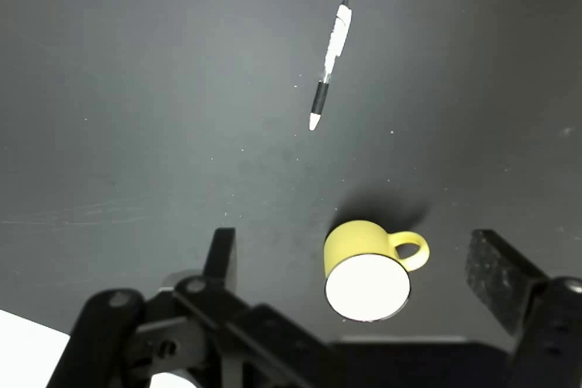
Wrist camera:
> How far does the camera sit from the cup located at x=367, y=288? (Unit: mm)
483 mm
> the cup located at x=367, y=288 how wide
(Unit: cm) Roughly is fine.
10 cm
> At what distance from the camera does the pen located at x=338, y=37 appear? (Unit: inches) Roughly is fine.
18 in
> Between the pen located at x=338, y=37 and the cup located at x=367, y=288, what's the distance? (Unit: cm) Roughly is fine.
27 cm
